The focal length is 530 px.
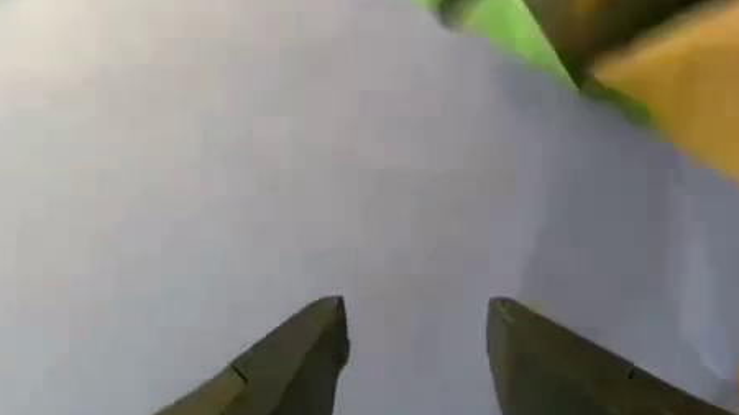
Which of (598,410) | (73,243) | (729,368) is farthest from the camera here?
(73,243)

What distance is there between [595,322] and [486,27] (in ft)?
0.369

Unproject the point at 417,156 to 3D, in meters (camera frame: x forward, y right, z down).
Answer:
(0.192, 0.017, -0.018)

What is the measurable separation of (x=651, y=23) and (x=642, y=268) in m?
0.076

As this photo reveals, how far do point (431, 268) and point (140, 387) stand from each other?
4.37 inches

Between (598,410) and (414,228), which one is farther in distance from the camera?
(414,228)

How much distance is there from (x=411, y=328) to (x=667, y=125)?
113 mm

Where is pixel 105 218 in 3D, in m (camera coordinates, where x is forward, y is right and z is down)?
(0.201, -0.101, 0.004)

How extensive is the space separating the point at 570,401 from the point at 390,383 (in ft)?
0.362

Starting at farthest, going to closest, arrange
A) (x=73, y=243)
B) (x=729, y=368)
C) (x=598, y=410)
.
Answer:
(x=73, y=243) → (x=729, y=368) → (x=598, y=410)

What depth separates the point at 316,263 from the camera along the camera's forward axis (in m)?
0.187

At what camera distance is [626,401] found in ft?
0.208

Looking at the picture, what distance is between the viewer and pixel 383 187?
191mm

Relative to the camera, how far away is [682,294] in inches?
6.72

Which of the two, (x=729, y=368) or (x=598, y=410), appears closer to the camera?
(x=598, y=410)

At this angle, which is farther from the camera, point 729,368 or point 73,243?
point 73,243

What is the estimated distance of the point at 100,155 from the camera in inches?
8.17

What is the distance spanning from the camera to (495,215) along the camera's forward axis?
0.184 meters

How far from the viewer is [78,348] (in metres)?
0.190

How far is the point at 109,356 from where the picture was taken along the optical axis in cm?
18.8

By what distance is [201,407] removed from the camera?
61 mm

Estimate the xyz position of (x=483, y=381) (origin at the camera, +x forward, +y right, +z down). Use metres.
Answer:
(0.171, 0.037, 0.057)

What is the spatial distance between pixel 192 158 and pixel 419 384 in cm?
11.8
